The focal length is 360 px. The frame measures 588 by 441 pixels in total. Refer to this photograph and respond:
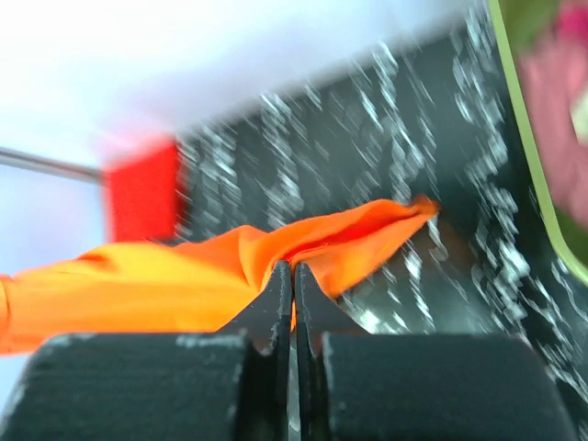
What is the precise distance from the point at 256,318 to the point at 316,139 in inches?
22.64

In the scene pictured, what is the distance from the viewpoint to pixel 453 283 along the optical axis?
0.492 m

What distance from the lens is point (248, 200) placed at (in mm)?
698

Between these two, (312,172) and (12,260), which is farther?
(12,260)

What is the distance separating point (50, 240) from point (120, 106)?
1.296ft

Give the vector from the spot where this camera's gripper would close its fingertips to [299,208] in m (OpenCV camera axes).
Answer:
(0.004, -0.048, 0.487)

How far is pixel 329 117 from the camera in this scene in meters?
0.627

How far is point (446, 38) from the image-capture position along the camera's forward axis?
0.537 metres

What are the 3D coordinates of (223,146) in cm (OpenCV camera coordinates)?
(-15.4, -16.2, 74.9)

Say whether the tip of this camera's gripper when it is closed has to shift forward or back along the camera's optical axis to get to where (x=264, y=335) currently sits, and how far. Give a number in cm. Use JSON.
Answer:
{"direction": "back", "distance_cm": 7.2}

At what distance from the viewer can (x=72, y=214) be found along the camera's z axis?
0.873 m

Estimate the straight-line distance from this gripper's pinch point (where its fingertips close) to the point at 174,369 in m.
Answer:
0.117

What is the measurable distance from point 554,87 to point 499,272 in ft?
0.741

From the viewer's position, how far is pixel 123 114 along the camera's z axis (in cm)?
67.4

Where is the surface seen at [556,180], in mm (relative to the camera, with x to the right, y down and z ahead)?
(270, -46, 372)

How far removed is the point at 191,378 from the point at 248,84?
0.655 m

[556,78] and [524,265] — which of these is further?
[524,265]

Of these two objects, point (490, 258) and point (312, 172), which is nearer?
point (490, 258)

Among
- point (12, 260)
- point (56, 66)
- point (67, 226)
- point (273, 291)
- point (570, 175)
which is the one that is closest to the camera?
point (273, 291)

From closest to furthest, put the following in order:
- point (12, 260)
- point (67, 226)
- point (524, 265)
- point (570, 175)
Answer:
point (570, 175)
point (524, 265)
point (12, 260)
point (67, 226)

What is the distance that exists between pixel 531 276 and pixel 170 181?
0.685m

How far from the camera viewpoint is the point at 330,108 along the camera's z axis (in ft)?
2.058

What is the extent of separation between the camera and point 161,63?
1.792 feet

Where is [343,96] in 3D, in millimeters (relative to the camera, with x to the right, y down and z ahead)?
(78, -221, 617)

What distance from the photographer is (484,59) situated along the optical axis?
1.659 feet

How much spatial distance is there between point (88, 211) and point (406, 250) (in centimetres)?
79.2

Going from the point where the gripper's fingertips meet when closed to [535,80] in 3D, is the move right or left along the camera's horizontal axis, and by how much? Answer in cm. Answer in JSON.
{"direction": "right", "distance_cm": 24.6}
